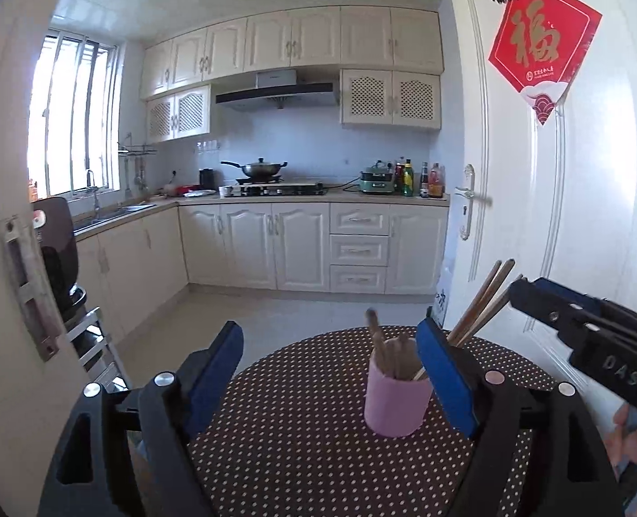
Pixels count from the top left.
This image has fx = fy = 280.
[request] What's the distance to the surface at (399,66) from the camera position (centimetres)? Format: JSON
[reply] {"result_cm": 153.5}
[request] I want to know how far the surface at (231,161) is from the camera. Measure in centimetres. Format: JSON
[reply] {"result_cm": 224.8}
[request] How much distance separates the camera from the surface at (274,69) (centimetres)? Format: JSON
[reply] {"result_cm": 165.1}
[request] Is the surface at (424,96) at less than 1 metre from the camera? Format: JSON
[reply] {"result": false}
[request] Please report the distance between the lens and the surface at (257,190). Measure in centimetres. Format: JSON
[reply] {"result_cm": 198.5}
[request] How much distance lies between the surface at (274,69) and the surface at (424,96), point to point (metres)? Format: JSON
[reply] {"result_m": 1.103}
